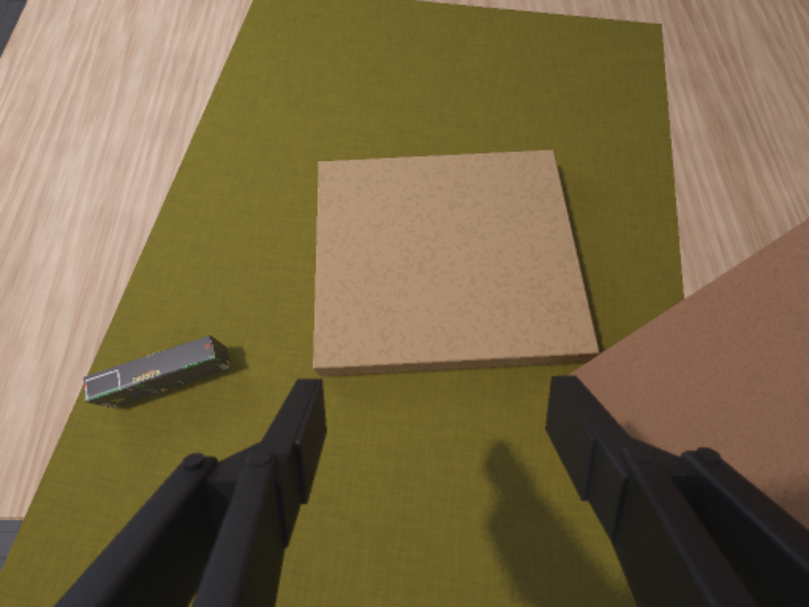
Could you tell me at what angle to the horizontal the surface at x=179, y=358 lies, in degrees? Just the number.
0
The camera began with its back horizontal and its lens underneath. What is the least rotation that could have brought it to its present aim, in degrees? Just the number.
22
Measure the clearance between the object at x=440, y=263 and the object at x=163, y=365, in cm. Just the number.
6.2
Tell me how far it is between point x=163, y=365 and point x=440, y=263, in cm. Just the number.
19.2
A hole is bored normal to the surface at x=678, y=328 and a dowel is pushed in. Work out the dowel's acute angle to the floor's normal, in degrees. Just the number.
90
